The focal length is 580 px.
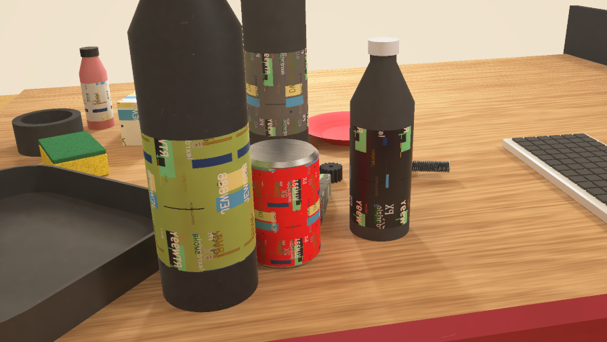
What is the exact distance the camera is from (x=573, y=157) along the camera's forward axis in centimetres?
76.9

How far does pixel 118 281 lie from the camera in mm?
518

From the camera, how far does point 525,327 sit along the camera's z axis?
30.4 centimetres

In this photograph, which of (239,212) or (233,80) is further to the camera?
(239,212)

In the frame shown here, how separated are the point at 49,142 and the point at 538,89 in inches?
36.06

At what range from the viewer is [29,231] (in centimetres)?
64.1

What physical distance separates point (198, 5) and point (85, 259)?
30.0cm

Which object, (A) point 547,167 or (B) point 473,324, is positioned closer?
(B) point 473,324

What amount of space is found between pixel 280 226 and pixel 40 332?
21.6 centimetres

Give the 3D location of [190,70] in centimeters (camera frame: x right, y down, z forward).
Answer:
(-8.2, -7.3, 42.1)

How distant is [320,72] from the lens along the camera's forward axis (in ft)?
4.529

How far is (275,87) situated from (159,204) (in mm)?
355

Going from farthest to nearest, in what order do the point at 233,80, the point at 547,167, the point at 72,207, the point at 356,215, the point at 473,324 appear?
the point at 547,167, the point at 72,207, the point at 356,215, the point at 233,80, the point at 473,324

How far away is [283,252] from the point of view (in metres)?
0.548

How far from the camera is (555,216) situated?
648 millimetres

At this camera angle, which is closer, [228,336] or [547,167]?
[228,336]

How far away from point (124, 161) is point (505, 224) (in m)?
0.536

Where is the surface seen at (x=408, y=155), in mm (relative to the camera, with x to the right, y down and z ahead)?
(106, -15, 582)

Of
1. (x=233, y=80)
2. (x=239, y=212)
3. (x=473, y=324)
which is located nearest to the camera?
(x=473, y=324)

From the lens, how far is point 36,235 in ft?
2.071

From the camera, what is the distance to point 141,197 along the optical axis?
659 mm

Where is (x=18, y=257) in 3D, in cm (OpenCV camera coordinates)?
(-28.9, 8.8, 58.8)

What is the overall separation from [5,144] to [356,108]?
2.128 ft
